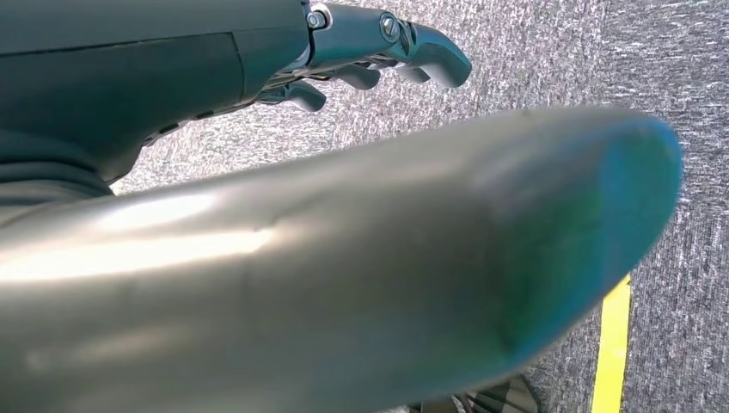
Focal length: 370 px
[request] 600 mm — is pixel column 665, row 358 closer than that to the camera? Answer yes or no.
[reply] Yes.
